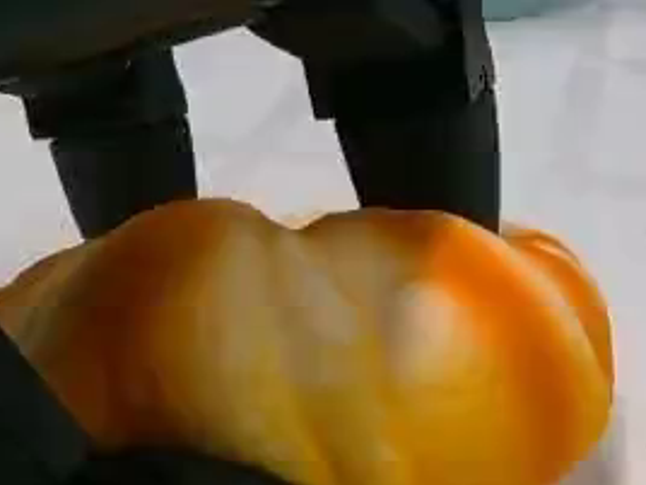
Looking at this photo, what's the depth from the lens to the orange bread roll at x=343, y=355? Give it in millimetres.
The orange bread roll at x=343, y=355 sits about 123 mm away.
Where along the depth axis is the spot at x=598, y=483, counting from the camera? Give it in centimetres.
The camera is 17.2 cm from the spot at x=598, y=483.
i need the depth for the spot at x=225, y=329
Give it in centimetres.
11.7 cm.
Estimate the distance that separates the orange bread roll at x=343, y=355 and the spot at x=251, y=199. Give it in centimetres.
I'd say 14.9 cm.
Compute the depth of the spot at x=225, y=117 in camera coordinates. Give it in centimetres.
Its depth is about 31.5 cm.
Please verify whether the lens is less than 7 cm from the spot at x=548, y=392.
No
